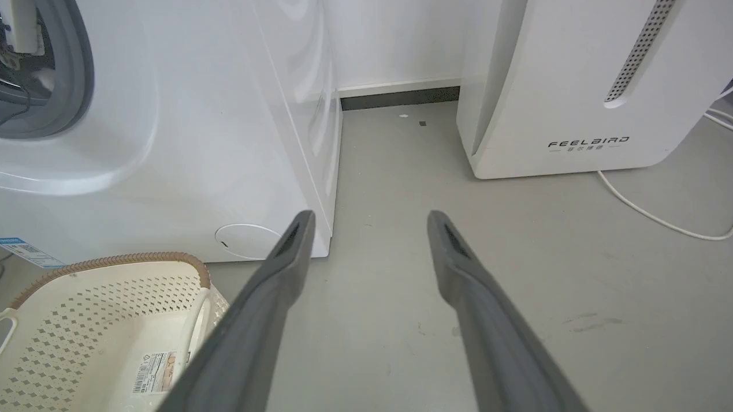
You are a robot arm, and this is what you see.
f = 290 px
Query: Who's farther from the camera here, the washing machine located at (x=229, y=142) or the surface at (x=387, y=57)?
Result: Checking the washing machine located at (x=229, y=142) against the surface at (x=387, y=57), the farther from the camera turns out to be the surface at (x=387, y=57).
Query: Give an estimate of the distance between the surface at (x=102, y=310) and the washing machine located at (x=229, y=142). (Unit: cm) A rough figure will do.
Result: From the surface at (x=102, y=310) to the washing machine located at (x=229, y=142) it is 40 centimetres.
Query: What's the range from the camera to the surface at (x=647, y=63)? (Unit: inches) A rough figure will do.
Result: The surface at (x=647, y=63) has a depth from the camera of 15 inches.
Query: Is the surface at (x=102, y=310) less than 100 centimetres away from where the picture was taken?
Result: yes
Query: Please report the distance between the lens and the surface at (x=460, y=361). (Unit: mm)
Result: The z-distance from the camera to the surface at (x=460, y=361) is 406 millimetres.
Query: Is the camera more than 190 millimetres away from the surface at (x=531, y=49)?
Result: yes
